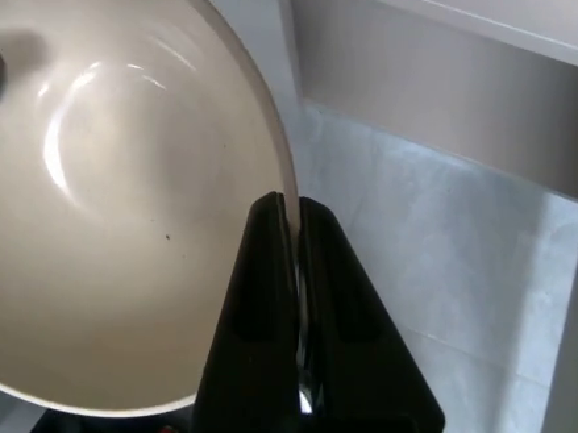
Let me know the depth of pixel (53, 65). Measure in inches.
Approximately 6.4 in.
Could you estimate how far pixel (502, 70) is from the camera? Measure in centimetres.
Around 54.4 cm.
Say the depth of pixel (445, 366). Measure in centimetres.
66.2 cm from the camera.
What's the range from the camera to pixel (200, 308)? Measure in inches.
Roughly 6.6 in.
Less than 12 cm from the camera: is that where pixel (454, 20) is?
no
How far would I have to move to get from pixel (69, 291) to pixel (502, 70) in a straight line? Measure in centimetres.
Best guess: 55.0 cm.
